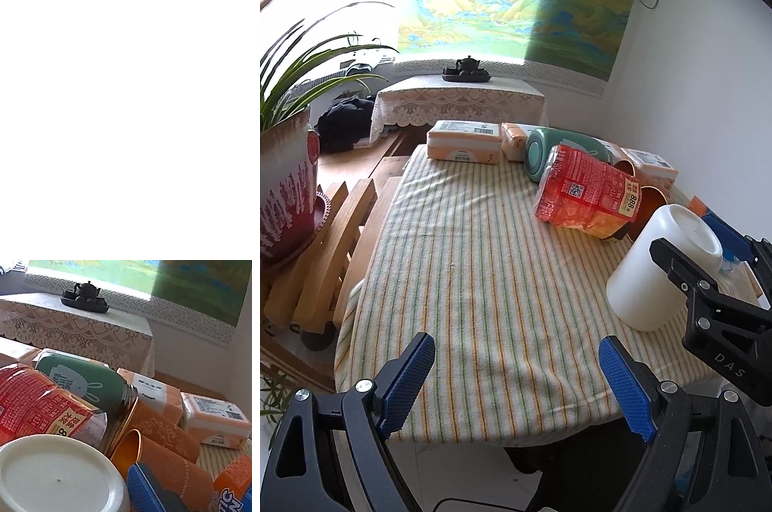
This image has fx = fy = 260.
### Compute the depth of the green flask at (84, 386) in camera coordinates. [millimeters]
285 mm

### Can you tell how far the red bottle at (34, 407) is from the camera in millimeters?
186 mm

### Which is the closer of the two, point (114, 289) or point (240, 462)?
point (240, 462)

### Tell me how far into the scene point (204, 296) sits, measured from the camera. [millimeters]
1601 mm

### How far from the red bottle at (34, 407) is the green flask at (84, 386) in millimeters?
103 mm

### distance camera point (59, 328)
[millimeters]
1018 mm

